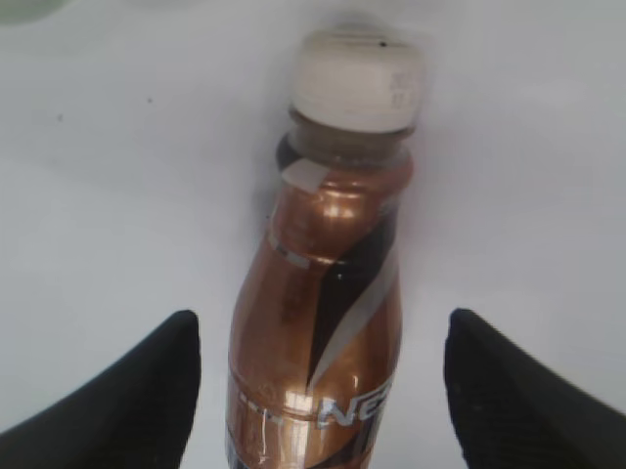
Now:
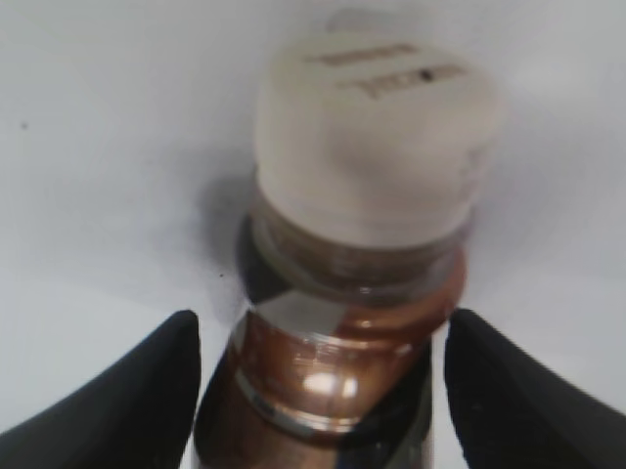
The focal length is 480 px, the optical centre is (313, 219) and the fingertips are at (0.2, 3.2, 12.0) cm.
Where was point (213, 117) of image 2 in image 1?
[270, 84]
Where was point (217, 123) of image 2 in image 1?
[272, 88]
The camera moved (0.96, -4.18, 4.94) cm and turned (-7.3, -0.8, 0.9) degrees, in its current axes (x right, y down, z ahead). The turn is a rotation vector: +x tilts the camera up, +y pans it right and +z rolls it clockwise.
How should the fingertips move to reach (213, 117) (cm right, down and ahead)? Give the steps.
In image 1: (270, 84)
Lens distortion: small
Without the rotation = (270, 84) rotated by (7.3, 0.8, -0.9) degrees = (272, 16)
Shift in y = 16 - 117 = -101 px
Pixels from centre = 16 - 219 = -203 px
Depth = (focal length * move down - pixels from centre * move ahead) / shift = (480 * (-4.18) - (-203) * 4.94) / (-101) = (-2006.4 - (-1002.82)) / (-101) = -1003.58 / (-101) = 9.9 cm
Right of the camera = (x - centre x) * depth / focal length = (213 - 313) * 9.9 / 480 = -2.1 cm
Down from the camera = (y - centre y) * depth / focal length = (117 - 219) * 9.9 / 480 = -2.1 cm
Offset = (right, down, depth) - fingertips = (-2.1, -2.1, 9.9) - (0.2, 3.2, 12.0) = (-2.3, -5.3, -2.1) cm
Between the fingers? no
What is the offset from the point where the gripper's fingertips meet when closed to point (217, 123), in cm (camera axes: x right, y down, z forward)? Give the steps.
In image 1: (272, 88)
Lens distortion: small
Without the rotation = (272, 88) rotated by (7.3, 0.8, -0.9) degrees = (274, 20)
Shift in y = 20 - 123 = -103 px
Pixels from centre = 20 - 219 = -199 px
Depth = (focal length * move down - pixels from centre * move ahead) / shift = (480 * (-4.18) - (-199) * 4.94) / (-103) = (-2006.4 - (-983.06)) / (-103) = -1023.34 / (-103) = 9.9 cm
Right of the camera = (x - centre x) * depth / focal length = (217 - 313) * 9.9 / 480 = -2.0 cm
Down from the camera = (y - centre y) * depth / focal length = (123 - 219) * 9.9 / 480 = -2.0 cm
Offset = (right, down, depth) - fingertips = (-2.0, -2.0, 9.9) - (0.2, 3.2, 12.0) = (-2.2, -5.2, -2.1) cm
Between the fingers? no
